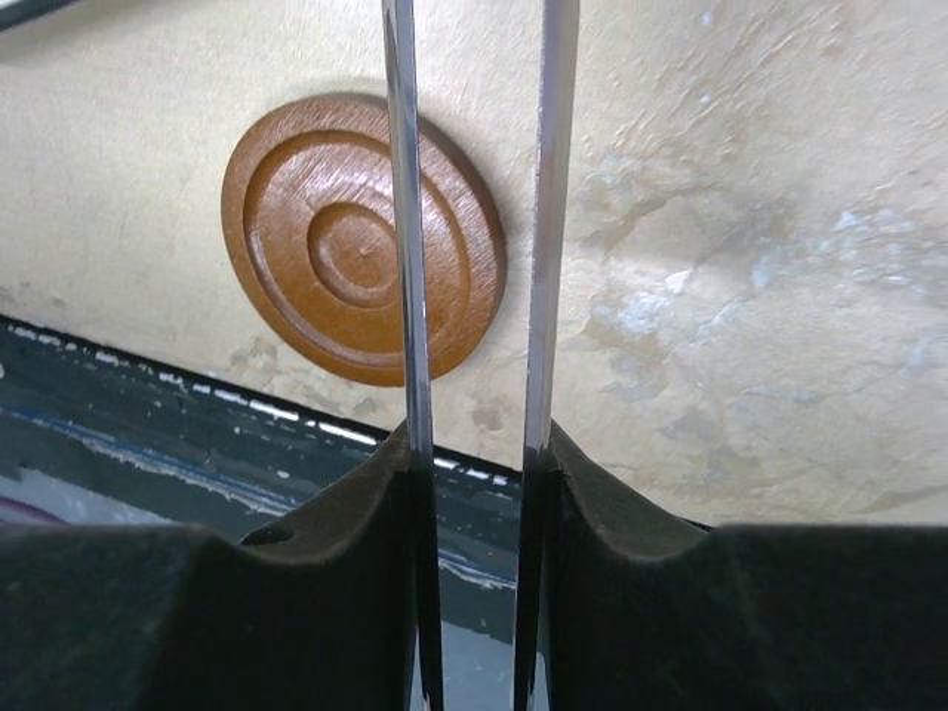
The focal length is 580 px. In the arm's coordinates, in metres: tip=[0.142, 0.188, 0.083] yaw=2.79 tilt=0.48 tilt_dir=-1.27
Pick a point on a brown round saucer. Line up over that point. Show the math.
Brown round saucer: at (307, 211)
Going straight down, the gripper lands at: (543, 309)
Offset right in the picture ≈ -0.085 m
Offset up in the picture ≈ 0.033 m
Picture right, in the arm's axes = (cos(yaw), sin(yaw)) = (cos(2.79), sin(2.79)) = (-0.939, 0.344)
Picture up, in the arm's axes = (-sin(yaw), cos(yaw)) = (-0.344, -0.939)
Move = offset right × picture right + offset up × picture up = -0.085 × (-0.939, 0.344) + 0.033 × (-0.344, -0.939) = (0.068, -0.060) m
New position = tip + move = (0.142, 0.188) + (0.068, -0.060) = (0.210, 0.128) m
Length of the move = √(0.068² + (-0.060)²) = 0.091 m
Already lined up (within 0.02 m)? 0.091 ≥ 0.02, so no
